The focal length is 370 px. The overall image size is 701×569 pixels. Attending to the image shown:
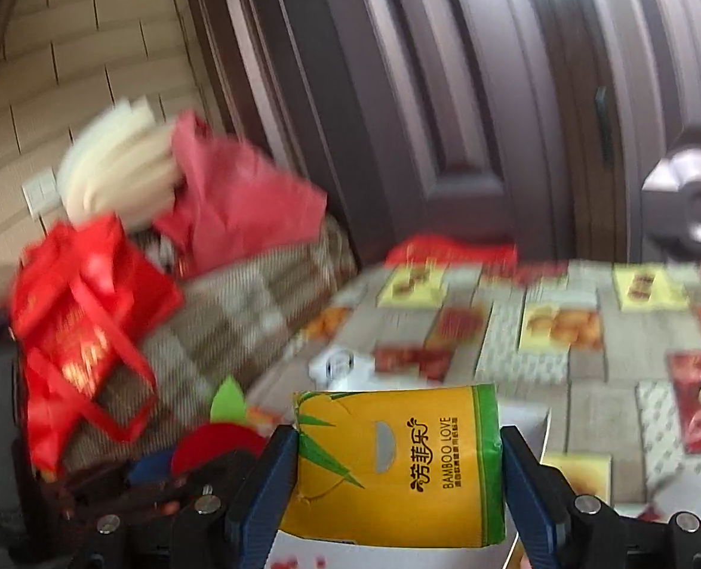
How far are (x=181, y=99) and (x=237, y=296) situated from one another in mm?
669

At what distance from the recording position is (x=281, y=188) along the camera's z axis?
27.29 inches

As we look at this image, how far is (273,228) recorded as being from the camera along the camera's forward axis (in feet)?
2.217

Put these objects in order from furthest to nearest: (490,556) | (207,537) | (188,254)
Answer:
(188,254) > (490,556) > (207,537)

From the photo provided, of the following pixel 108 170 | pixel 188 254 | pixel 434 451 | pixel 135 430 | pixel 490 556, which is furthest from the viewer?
pixel 188 254

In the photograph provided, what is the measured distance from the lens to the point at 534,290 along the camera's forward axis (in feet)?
1.766

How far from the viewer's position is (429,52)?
0.726 meters

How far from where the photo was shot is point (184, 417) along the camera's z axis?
0.548 metres

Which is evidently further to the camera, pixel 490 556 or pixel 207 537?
pixel 490 556

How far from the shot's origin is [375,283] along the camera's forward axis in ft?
2.352

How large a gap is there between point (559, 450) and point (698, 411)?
0.580 ft

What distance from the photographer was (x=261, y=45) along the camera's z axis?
0.732 metres

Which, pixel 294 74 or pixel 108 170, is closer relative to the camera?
pixel 108 170

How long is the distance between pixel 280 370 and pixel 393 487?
19.18 inches

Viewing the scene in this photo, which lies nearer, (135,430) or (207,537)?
(207,537)

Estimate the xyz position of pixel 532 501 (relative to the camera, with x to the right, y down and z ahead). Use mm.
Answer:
(41, 49, 66)

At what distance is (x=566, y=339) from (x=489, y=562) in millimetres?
315

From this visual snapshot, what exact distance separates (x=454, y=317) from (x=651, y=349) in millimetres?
299

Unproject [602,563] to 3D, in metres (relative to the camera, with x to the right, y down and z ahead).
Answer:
(0.045, 0.050, 0.040)

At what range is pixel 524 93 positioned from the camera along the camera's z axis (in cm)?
65.1

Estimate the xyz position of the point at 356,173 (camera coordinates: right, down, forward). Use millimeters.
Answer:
(9, -279, 896)

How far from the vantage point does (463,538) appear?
0.084 m

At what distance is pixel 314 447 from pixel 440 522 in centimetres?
4.6
